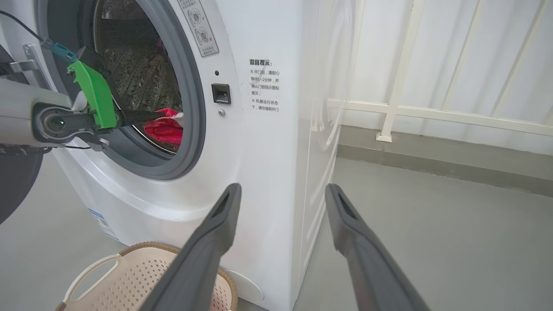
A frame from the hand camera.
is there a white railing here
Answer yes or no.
Yes
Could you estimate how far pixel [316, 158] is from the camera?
It's about 35.2cm away.
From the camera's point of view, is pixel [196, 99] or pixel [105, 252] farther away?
The farther one is pixel [105, 252].
